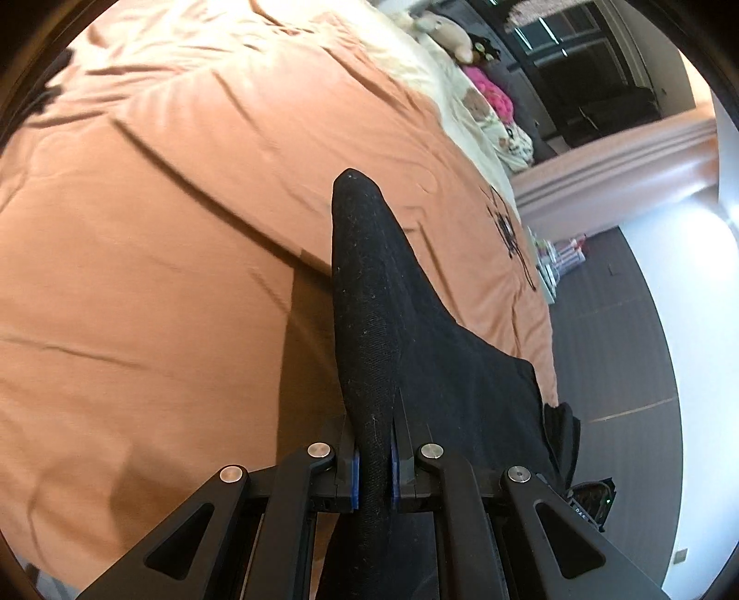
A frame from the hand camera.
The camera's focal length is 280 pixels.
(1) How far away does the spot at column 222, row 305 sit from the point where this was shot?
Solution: Approximately 16.9 centimetres
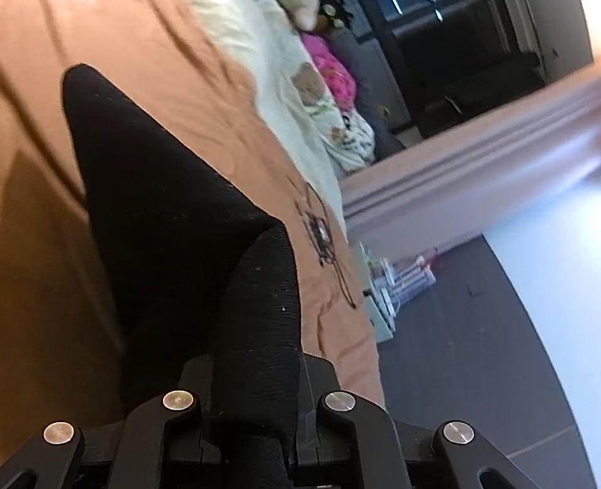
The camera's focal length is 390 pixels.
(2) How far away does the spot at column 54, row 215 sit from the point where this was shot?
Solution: Approximately 25.8 centimetres
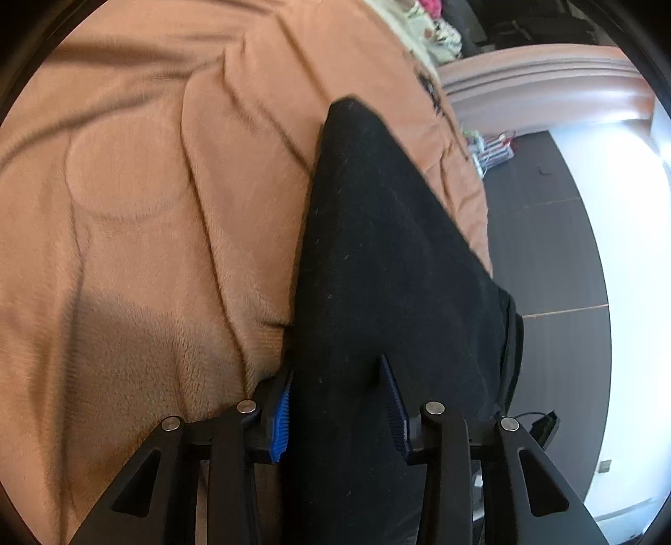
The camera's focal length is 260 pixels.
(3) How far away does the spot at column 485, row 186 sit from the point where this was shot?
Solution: Approximately 137.4 centimetres
